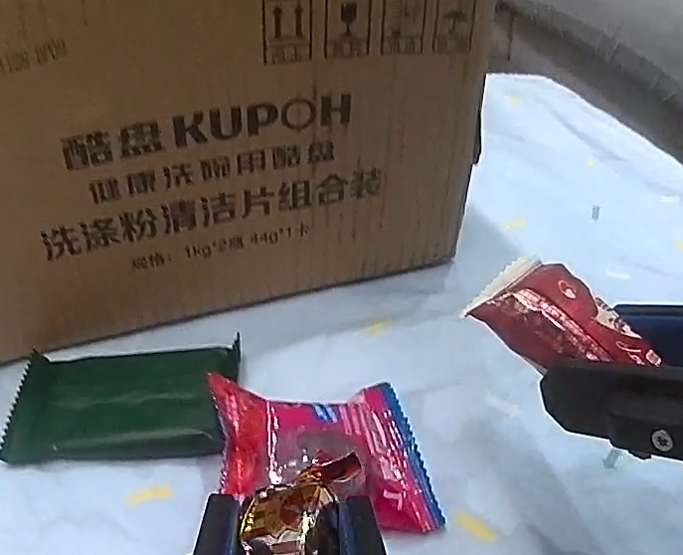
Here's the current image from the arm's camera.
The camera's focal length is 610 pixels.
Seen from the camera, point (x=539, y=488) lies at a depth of 0.198 m.
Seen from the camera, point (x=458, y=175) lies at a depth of 0.262 m.
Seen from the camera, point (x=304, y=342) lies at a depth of 0.249 m.
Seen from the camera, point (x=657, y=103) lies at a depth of 0.977 m.
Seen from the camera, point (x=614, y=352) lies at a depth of 0.137 m.
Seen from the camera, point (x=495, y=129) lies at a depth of 0.422 m.
